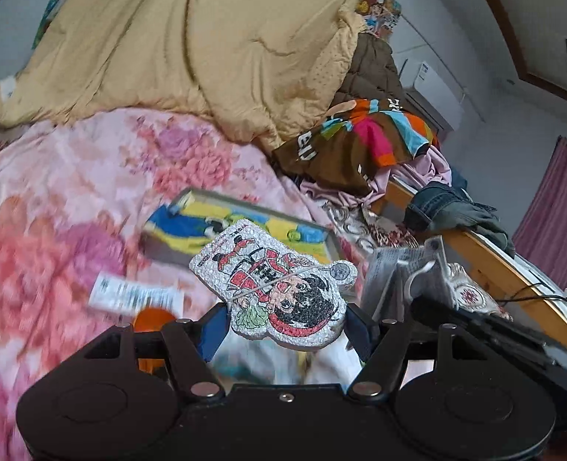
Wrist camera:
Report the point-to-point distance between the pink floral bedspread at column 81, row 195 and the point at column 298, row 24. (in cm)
Approx. 111.4 cm.
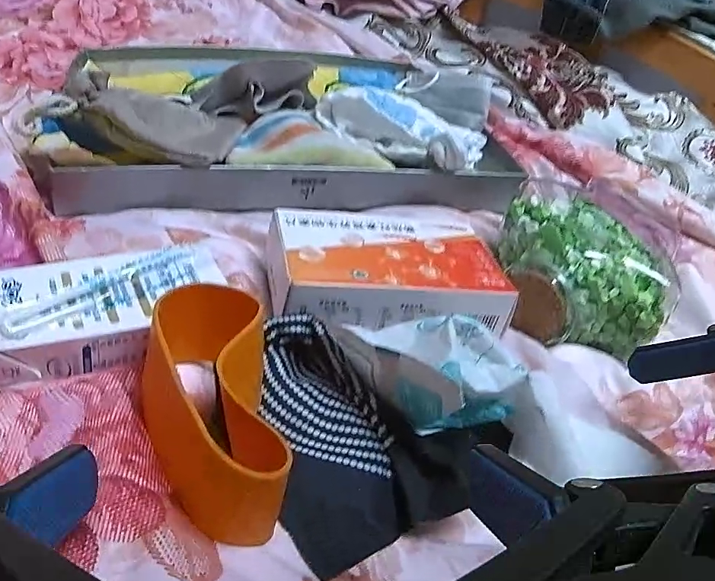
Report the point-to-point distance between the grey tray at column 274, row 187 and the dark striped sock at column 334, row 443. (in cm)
Approx. 20.4 cm.
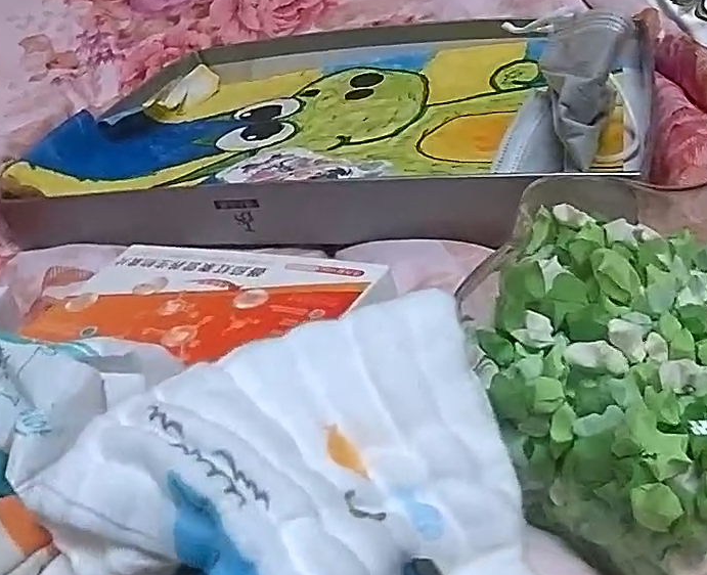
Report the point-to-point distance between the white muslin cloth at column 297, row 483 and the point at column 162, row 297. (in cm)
Approx. 16.4 cm.
